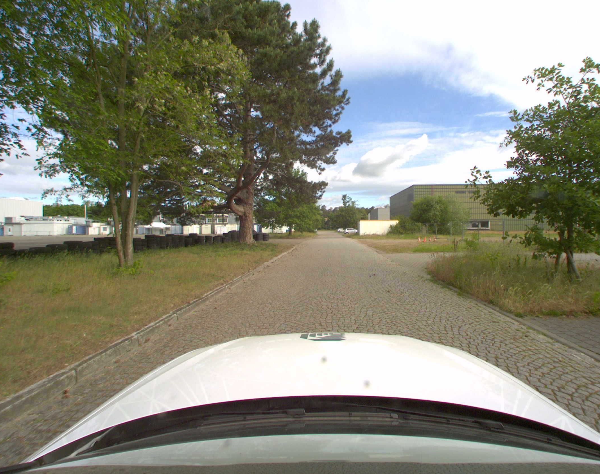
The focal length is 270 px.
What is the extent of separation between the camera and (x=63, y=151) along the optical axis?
224 inches

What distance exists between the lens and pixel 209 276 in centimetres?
805

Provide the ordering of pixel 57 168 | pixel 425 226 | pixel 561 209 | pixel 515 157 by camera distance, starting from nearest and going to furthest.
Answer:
pixel 561 209 < pixel 515 157 < pixel 57 168 < pixel 425 226

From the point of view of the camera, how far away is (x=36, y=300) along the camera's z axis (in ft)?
17.9

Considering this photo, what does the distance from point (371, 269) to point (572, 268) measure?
5.74m

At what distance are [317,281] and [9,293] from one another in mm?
6558

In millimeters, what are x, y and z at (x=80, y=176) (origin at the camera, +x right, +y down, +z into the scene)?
(-4240, -1157, 5607)

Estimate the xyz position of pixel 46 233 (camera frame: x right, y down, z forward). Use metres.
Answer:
(-72.46, -1.08, 84.22)

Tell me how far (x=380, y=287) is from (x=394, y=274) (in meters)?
2.19

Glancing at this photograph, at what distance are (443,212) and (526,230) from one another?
38.7 m

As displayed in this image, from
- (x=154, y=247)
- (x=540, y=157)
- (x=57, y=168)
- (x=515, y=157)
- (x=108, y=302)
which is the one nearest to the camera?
(x=108, y=302)

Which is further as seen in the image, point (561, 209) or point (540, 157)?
point (540, 157)

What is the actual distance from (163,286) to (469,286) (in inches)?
287

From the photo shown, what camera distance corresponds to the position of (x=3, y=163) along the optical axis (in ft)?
21.1

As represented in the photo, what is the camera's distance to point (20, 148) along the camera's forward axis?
630 cm

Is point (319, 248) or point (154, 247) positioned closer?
point (154, 247)

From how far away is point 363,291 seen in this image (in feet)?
21.8

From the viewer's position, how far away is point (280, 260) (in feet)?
46.8

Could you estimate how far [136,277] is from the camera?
25.0ft

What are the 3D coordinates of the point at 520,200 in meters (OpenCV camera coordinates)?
(5.74, -0.93, 6.71)

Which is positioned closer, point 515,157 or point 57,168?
point 515,157

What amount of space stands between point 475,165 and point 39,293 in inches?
401

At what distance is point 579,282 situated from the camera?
5.54m
